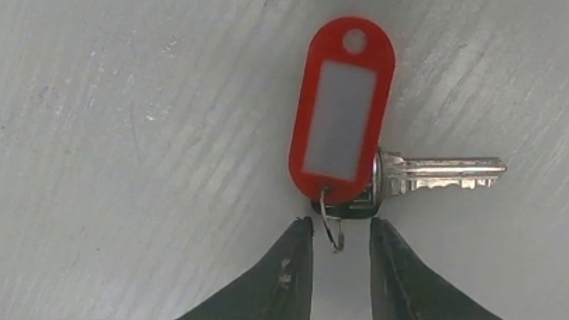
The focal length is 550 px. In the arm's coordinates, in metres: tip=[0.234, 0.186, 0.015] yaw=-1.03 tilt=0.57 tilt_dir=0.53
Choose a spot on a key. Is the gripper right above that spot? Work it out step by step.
Key: pixel (397, 175)
Going straight down, the gripper lands at: (340, 227)
Gap right in the picture ~ 0.016 m
Gap up in the picture ~ 0.015 m
Picture right, in the arm's axes = (cos(yaw), sin(yaw)) = (cos(-1.03), sin(-1.03)) = (0.515, -0.857)
Picture up, in the arm's axes = (-sin(yaw), cos(yaw)) = (0.857, 0.515)
Move = gap right * picture right + gap up * picture up = 0.016 * (0.515, -0.857) + 0.015 * (0.857, 0.515) = (0.021, -0.006) m
Goal = tip + move = (0.234, 0.186) + (0.021, -0.006) = (0.255, 0.180) m
Distance to move = sqrt(0.021**2 + (-0.006)**2) = 0.022 m
Lined up (within 0.02 m)? 0.022 >= 0.02, so no
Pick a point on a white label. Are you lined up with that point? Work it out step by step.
White label: pixel (345, 93)
Going straight down, the gripper lands at: (340, 227)
Gap right in the picture ~ 0.002 m
Gap up in the picture ~ 0.038 m
Picture right, in the arm's axes = (cos(yaw), sin(yaw)) = (cos(-1.03), sin(-1.03)) = (0.515, -0.857)
Picture up, in the arm's axes = (-sin(yaw), cos(yaw)) = (0.857, 0.515)
Move = gap right * picture right + gap up * picture up = 0.002 * (0.515, -0.857) + 0.038 * (0.857, 0.515) = (0.034, 0.018) m
Goal = tip + move = (0.234, 0.186) + (0.034, 0.018) = (0.268, 0.204) m
Distance to move = sqrt(0.034**2 + 0.018**2) = 0.038 m
Lined up (within 0.02 m)? 0.038 >= 0.02, so no
